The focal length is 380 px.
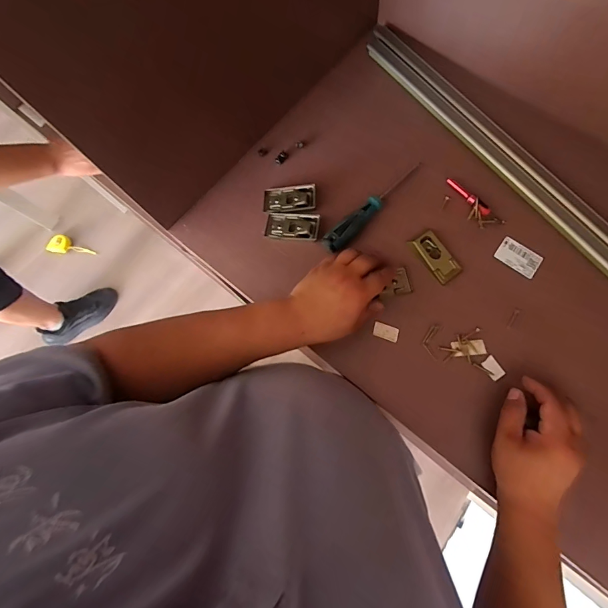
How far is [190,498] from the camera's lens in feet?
0.843

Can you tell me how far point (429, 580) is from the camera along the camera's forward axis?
29.5 centimetres

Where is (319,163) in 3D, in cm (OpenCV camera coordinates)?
(2.9, -24.3, 61.3)

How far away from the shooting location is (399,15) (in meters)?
0.591

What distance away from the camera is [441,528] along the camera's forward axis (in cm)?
125.2

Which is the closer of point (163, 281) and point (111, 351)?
point (111, 351)

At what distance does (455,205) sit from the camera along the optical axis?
1.779 feet

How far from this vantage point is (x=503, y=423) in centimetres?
43.5

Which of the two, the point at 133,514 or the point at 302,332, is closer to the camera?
the point at 133,514

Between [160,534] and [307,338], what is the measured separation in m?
0.255

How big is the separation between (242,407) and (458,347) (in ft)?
0.981

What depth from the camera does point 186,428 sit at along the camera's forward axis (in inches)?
12.19

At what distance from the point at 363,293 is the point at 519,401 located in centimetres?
22.1

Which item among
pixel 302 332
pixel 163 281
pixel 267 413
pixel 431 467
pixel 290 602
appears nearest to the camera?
pixel 290 602

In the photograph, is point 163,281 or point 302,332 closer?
point 302,332

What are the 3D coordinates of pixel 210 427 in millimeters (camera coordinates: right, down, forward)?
(-72, 95, 323)

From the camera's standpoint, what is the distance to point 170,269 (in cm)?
163.8

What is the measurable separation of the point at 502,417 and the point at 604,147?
51.7cm

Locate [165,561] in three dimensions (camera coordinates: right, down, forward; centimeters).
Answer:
(-7.0, 13.1, 22.3)

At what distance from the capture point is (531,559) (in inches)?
15.44

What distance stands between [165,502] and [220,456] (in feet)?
0.178

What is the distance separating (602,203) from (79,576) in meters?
0.821

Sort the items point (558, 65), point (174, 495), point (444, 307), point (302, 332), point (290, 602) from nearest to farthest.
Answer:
point (290, 602) → point (174, 495) → point (302, 332) → point (444, 307) → point (558, 65)
